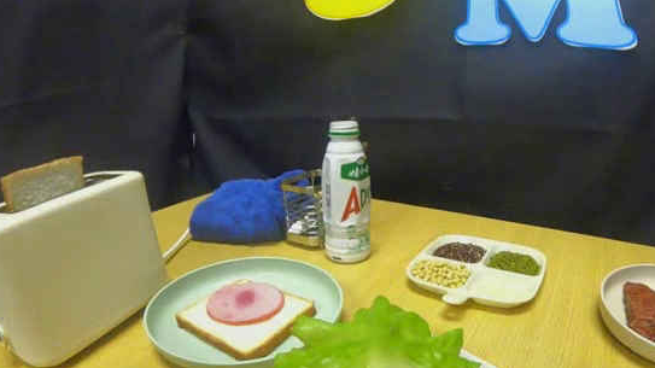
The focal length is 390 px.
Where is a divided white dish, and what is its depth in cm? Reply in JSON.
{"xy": [485, 287], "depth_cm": 43.2}
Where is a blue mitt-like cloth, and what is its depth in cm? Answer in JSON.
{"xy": [244, 211], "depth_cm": 58.1}
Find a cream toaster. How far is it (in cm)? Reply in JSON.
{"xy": [66, 268], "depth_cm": 28.2}
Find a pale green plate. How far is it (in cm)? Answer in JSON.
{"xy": [177, 317], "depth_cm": 35.9}
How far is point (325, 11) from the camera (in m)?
0.777
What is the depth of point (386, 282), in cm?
48.1
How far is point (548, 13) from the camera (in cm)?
58.1
